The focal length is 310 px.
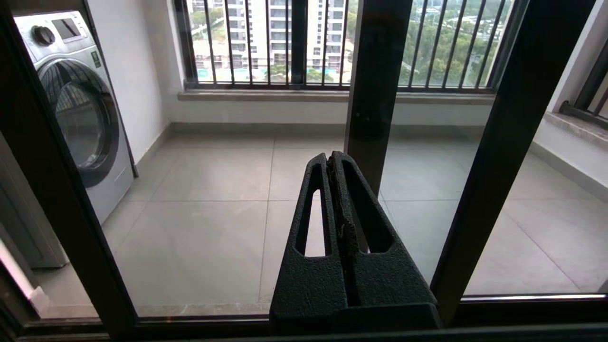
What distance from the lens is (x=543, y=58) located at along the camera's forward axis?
0.425 m

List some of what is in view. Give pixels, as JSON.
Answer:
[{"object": "glass", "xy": [204, 228]}]

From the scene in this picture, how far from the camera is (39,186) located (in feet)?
1.824
